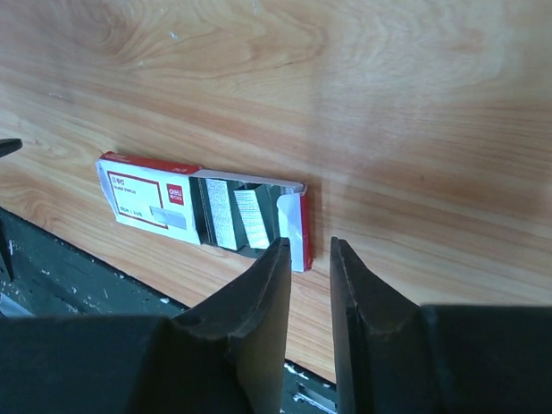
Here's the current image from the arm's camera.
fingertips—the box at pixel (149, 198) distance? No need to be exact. Looks like 9cm.
